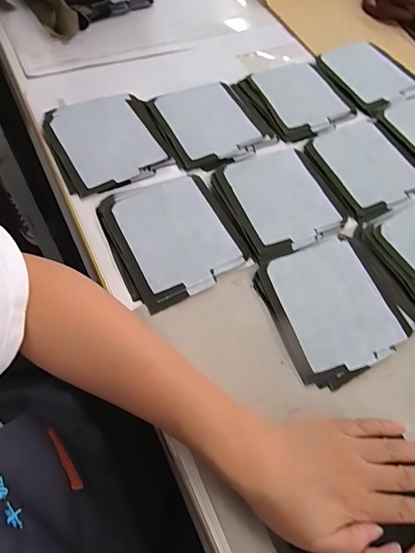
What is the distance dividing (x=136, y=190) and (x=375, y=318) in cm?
30.5

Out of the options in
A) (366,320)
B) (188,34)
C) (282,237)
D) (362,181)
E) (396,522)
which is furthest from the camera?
(188,34)

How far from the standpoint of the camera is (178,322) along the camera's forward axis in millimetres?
392

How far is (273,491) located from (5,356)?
0.710ft

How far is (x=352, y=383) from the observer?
1.241ft

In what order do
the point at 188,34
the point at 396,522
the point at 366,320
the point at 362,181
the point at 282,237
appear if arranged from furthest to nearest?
the point at 188,34, the point at 362,181, the point at 282,237, the point at 366,320, the point at 396,522

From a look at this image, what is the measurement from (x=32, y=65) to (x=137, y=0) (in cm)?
23.1

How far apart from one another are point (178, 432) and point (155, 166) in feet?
1.06

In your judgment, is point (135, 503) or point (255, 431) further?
point (135, 503)

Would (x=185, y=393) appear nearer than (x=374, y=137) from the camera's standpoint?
Yes

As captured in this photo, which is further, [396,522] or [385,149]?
[385,149]

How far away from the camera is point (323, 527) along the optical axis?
279 millimetres

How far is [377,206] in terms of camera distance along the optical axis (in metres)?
0.48

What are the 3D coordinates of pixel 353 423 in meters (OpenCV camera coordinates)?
(0.125, 0.126, 0.334)

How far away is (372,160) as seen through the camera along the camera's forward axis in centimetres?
52.0

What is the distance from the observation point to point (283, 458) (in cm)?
29.3

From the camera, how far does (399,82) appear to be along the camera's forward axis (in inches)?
23.75

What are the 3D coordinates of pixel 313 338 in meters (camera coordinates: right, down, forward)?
(0.106, 0.062, 0.393)

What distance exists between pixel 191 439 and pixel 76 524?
14.3 cm

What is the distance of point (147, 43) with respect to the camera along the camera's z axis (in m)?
0.61

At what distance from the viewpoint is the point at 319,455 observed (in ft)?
0.99

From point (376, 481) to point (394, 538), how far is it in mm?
40

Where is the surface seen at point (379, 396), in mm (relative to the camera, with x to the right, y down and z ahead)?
(166, 116, 375)
